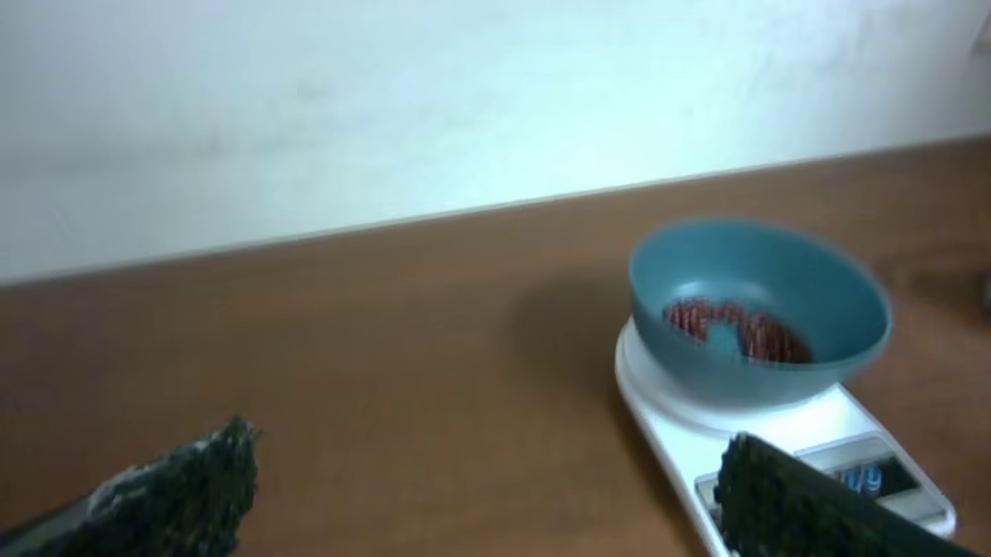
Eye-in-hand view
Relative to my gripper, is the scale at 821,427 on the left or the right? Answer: right
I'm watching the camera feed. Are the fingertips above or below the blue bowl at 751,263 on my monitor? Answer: below
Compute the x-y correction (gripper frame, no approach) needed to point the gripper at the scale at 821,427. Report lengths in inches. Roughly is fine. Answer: right: 9 inches, down: 7 inches
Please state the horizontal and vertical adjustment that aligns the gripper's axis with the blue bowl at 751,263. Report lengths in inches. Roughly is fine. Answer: right: 8 inches, down: 4 inches
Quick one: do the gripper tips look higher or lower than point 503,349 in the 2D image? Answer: lower
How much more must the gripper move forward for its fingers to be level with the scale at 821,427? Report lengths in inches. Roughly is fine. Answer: 8 inches
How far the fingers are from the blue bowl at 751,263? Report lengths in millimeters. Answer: 390 millimeters
